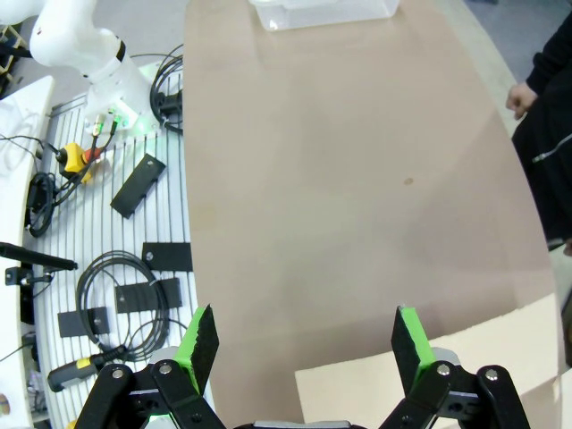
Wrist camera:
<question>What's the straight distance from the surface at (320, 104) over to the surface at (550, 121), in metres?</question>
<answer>Somewhere around 0.471 m.</answer>
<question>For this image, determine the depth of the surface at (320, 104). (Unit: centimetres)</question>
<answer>Depth: 54.0 cm.</answer>
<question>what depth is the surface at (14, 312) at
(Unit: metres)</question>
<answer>About 0.565 m.</answer>
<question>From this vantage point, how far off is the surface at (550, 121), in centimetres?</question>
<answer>It's 46.6 cm away.</answer>
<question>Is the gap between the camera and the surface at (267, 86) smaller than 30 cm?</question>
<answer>Nope</answer>
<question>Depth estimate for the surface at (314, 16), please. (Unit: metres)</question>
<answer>The surface at (314, 16) sits about 0.562 m away.</answer>
